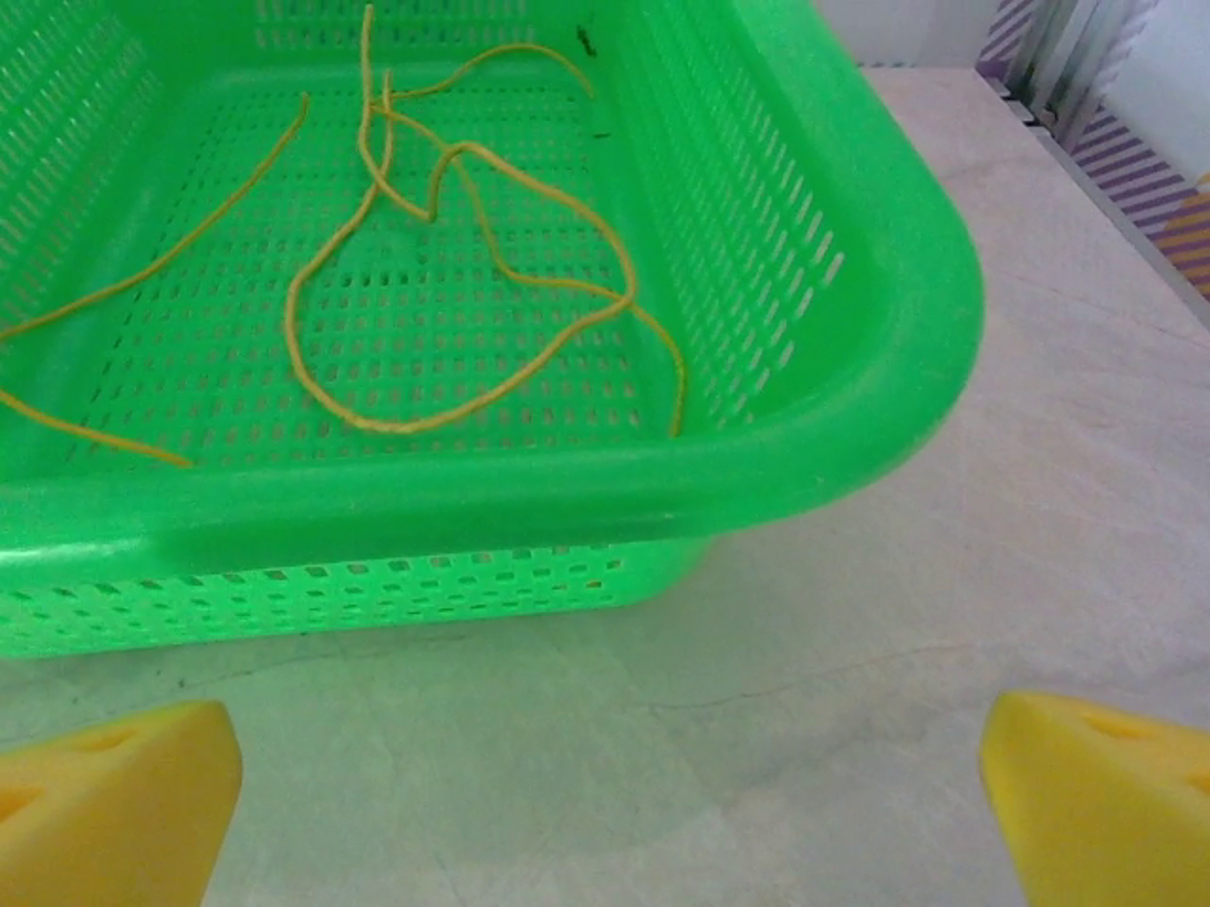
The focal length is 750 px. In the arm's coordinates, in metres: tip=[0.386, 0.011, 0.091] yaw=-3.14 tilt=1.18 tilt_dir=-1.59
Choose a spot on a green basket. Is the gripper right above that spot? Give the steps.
Green basket: pixel (568, 496)
Where the gripper would land: (590, 881)
Offset right in the picture ≈ -0.006 m
Offset up in the picture ≈ 0.025 m
Picture right, in the arm's axes = (cos(yaw), sin(yaw)) = (cos(-3.14), sin(-3.14)) = (-1.000, -0.002)
Picture up, in the arm's axes = (-sin(yaw), cos(yaw)) = (0.002, -1.000)
Move = offset right × picture right + offset up × picture up = -0.006 × (-1.000, -0.002) + 0.025 × (0.002, -1.000) = (0.006, -0.025) m
New position = tip + move = (0.386, 0.011) + (0.006, -0.025) = (0.392, -0.014) m
Distance to move = √(0.006² + (-0.025)²) = 0.026 m
Lined up (within 0.02 m)? 0.026 ≥ 0.02, so no
